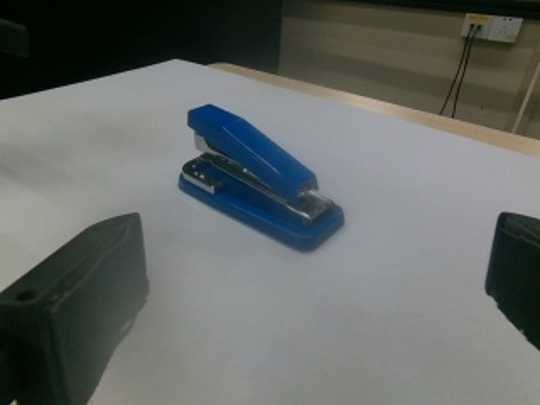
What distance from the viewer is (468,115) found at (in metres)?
1.367

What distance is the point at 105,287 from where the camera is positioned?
73mm

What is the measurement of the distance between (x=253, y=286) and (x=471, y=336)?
0.117 metres

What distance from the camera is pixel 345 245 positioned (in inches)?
9.43

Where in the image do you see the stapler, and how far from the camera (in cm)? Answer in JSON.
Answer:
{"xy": [259, 178], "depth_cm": 25.1}

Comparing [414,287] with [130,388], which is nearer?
[130,388]

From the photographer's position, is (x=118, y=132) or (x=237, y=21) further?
(x=237, y=21)

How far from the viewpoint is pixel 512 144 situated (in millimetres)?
405

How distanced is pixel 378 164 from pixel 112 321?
291 mm

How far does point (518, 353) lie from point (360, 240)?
0.104 m

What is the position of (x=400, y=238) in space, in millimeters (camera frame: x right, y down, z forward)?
(88, 24, 244)

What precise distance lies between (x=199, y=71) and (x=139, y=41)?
1.419 feet

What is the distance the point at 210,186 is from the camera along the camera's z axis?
27.1 cm

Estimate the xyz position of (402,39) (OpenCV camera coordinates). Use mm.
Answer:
(502, -617, 1365)

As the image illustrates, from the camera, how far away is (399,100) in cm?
148.0

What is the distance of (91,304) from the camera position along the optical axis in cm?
6.9

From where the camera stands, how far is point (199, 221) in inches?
10.31
